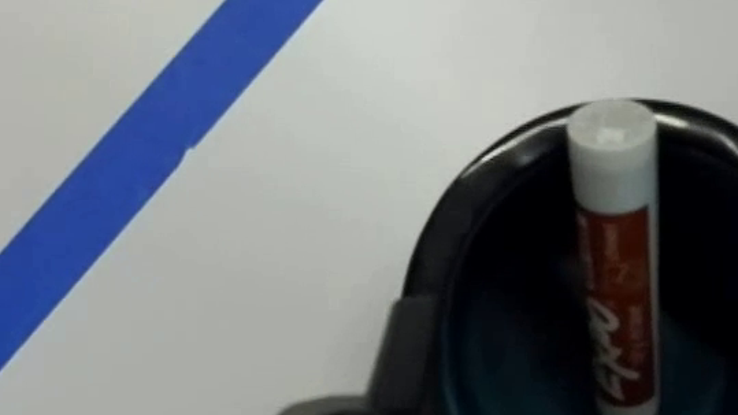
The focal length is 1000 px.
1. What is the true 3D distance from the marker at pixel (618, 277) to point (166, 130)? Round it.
Approximately 16 cm.
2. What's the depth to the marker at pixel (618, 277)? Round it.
22 cm.
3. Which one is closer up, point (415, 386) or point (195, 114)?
Point (415, 386), by the look of it.
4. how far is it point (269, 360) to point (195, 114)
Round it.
Somewhere around 8 cm.
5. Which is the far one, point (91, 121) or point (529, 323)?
That's point (91, 121).
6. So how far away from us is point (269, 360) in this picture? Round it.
Its depth is about 31 cm.
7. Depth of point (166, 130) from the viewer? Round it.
32 cm or so.
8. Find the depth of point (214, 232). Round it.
Estimated at 31 cm.
